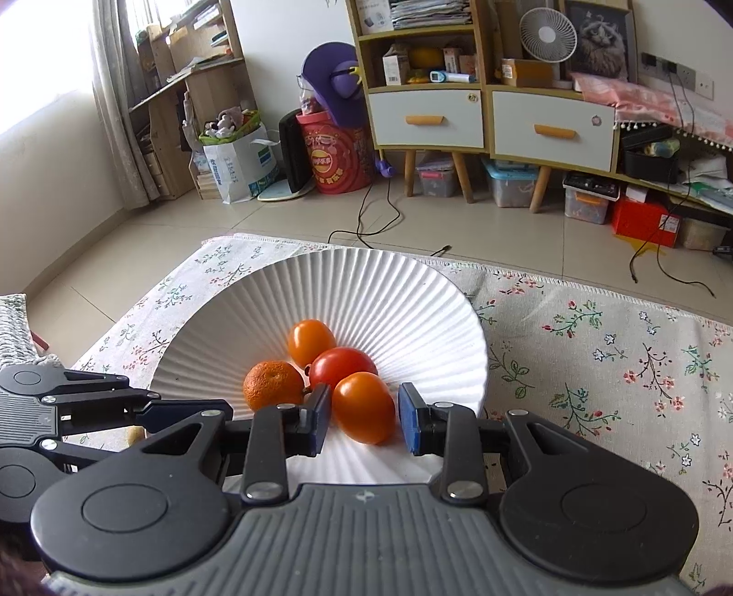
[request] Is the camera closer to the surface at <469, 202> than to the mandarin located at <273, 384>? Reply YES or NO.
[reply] NO
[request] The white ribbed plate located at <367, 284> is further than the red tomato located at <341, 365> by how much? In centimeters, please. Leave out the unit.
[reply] 6.3
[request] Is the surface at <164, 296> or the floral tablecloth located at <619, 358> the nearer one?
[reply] floral tablecloth located at <619, 358>
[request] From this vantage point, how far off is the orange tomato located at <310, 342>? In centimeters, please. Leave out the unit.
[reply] 20.8
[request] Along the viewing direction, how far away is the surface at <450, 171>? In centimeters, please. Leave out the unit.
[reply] 103.8
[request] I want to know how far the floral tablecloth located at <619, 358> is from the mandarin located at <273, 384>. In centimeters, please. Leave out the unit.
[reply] 23.0
